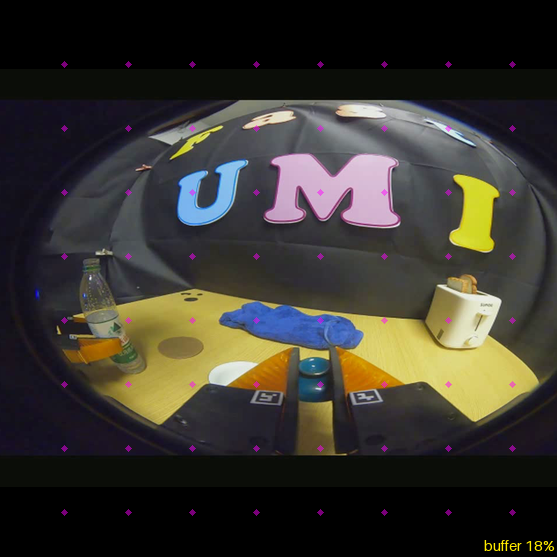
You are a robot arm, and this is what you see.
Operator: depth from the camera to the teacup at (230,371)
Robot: 20.6 cm.
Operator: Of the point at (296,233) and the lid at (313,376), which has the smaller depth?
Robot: The lid at (313,376).
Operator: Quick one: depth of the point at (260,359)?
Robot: 27.3 cm.
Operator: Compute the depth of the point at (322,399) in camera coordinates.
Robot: 8.4 cm.
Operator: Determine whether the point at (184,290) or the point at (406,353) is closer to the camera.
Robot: The point at (406,353).
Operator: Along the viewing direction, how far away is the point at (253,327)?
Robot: 37.2 cm.
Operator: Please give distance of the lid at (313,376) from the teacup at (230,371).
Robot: 16.0 cm.
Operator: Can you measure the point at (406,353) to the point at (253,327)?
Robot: 33.8 cm.
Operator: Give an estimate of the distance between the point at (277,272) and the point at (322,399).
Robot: 46.8 cm.
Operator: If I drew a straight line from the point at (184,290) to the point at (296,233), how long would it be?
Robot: 60.2 cm.
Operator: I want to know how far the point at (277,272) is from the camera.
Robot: 53.8 cm.
